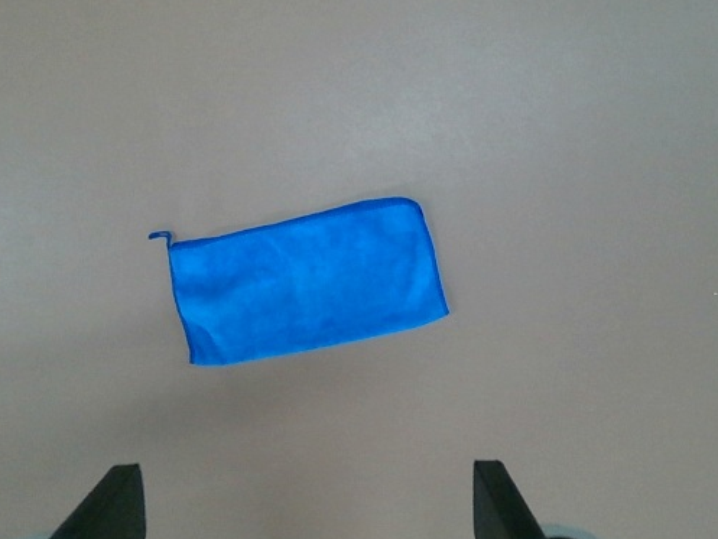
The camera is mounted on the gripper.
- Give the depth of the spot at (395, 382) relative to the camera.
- approximately 0.653 m
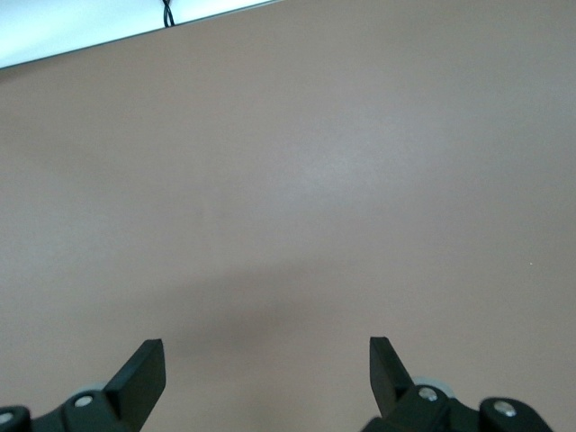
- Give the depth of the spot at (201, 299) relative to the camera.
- approximately 0.666 m
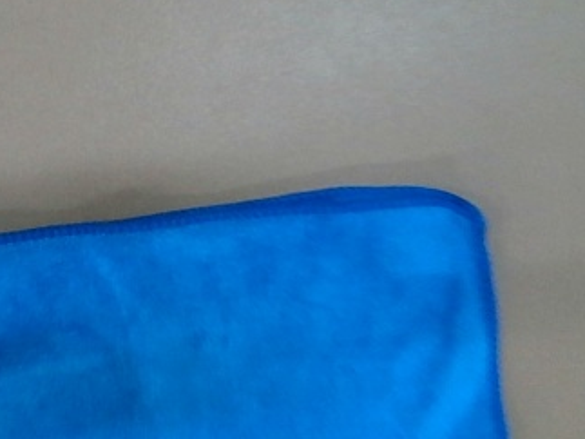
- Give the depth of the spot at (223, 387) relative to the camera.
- approximately 0.322 m
